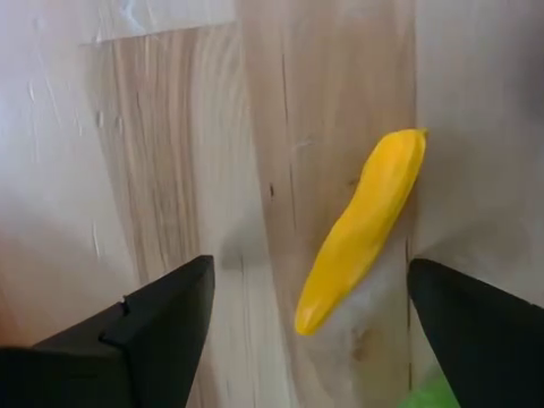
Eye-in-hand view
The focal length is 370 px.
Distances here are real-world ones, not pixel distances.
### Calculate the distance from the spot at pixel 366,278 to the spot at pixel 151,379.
Roughly 68 mm.

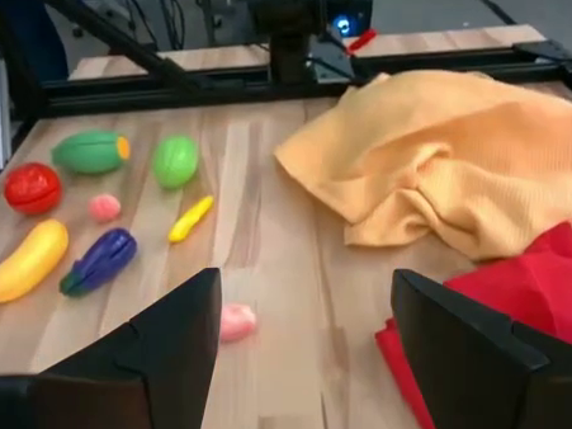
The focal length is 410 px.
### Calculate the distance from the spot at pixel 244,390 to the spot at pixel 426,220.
Roughly 209 mm.

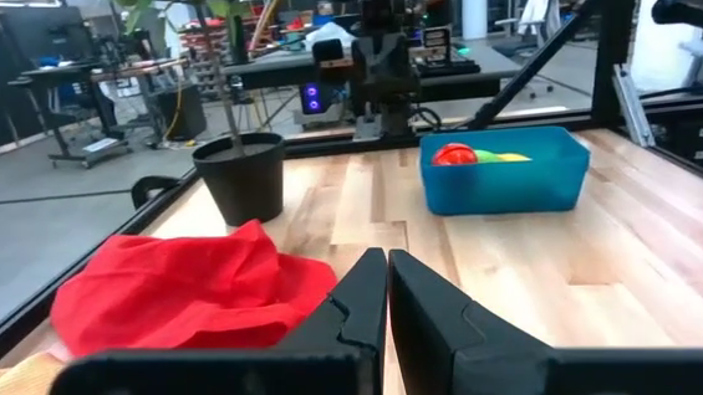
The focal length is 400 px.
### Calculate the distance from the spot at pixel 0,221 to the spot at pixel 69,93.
Roughly 1605 mm.

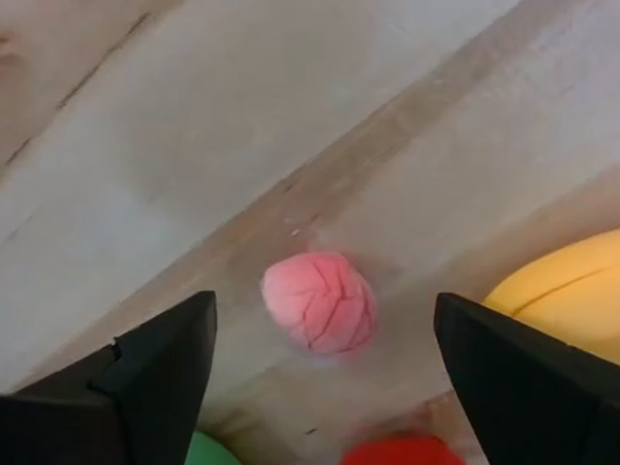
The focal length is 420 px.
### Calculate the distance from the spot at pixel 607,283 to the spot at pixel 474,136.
Roughly 47 mm.

